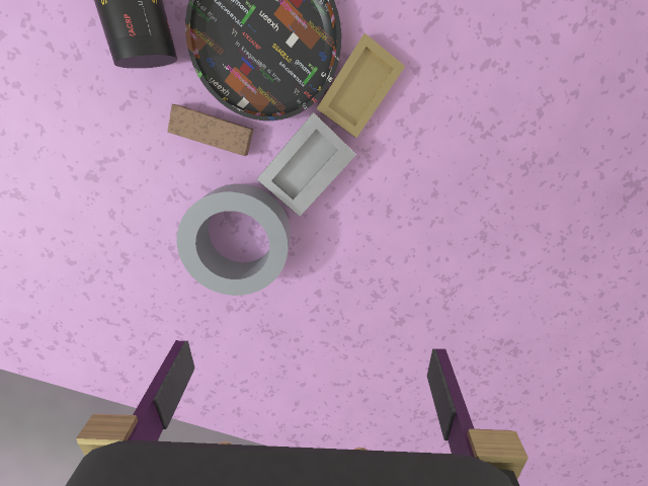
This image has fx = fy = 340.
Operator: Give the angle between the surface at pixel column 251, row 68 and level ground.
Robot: Roughly 0 deg.
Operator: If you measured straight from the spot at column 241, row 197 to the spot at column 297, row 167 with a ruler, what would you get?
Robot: Roughly 2.7 inches.
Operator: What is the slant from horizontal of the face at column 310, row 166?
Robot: Roughly 0 deg.
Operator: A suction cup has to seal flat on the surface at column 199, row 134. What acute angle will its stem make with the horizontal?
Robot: Roughly 90 deg.
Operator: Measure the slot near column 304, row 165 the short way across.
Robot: Roughly 1.2 inches.
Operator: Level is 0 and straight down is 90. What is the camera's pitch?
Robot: Roughly 71 deg.
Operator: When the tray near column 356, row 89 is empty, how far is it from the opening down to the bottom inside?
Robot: Roughly 0.3 inches.
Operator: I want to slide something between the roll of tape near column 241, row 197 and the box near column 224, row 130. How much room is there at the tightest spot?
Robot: Roughly 1.3 inches.
